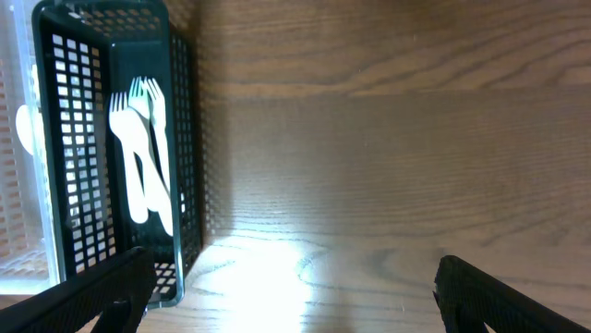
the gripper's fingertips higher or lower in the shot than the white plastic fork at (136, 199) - lower
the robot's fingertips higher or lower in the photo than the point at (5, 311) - higher
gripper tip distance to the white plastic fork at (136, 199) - 327 millimeters
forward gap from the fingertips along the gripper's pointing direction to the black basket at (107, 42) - 294 millimeters
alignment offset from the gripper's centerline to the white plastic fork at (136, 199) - 191 millimeters left and 116 millimeters down
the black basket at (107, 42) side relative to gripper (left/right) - left
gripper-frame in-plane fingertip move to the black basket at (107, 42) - 214 millimeters left and 58 millimeters up
